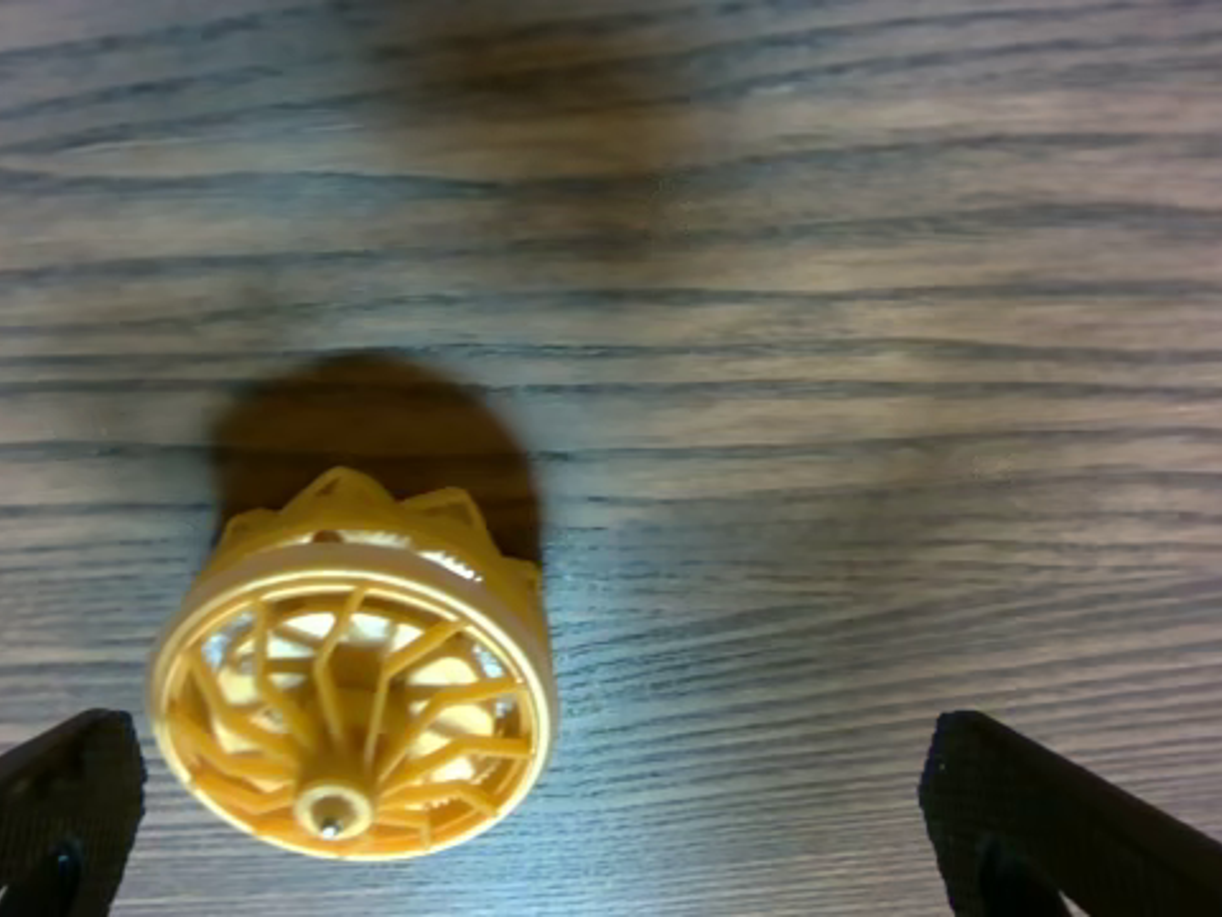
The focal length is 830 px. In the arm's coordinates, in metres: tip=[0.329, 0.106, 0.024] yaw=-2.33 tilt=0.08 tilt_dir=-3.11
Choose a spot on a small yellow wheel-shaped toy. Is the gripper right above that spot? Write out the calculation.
Small yellow wheel-shaped toy: at (355, 683)
Spot straight below the gripper: (514, 708)
Gap right in the image ≈ -0.020 m
Gap up in the image ≈ 0.005 m
Image right, in the arm's axes = (cos(yaw), sin(yaw)) = (cos(-2.33), sin(-2.33)) = (-0.688, -0.725)
Image up, in the arm's axes = (-sin(yaw), cos(yaw)) = (0.725, -0.688)
Move = gap right × image right + gap up × image up = -0.020 × (-0.688, -0.725) + 0.005 × (0.725, -0.688) = (0.017, 0.011) m
Goal = tip + move = (0.329, 0.106) + (0.017, 0.011) = (0.346, 0.117) m
Length of the move = √(0.017² + 0.011²) = 0.02025 m
Lined up (within 0.02 m)? 0.02025 ≥ 0.02, so no
